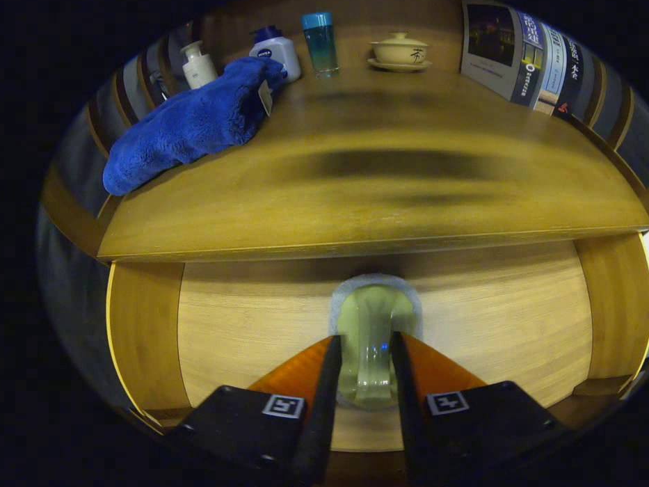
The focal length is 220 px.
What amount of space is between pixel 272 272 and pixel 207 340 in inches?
4.54

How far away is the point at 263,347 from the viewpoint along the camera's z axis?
0.175 meters

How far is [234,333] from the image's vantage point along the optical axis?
0.186m

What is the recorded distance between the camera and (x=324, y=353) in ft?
0.380

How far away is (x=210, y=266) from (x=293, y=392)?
0.189 meters

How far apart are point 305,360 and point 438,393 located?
71mm

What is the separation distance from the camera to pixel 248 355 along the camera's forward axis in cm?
17.4

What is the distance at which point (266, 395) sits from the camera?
0.068 meters

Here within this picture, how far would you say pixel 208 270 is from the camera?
0.730ft

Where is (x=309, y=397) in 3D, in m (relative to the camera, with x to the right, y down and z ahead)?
(-0.011, 0.074, 0.073)

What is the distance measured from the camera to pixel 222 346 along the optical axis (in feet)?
0.599

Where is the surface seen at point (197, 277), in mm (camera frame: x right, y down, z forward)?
(-148, 43, 223)

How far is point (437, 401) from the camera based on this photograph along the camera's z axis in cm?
5.5

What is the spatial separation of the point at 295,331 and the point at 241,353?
64 millimetres

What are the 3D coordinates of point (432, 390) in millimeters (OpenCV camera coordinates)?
(41, 72, 66)

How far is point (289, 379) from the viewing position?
0.088 metres
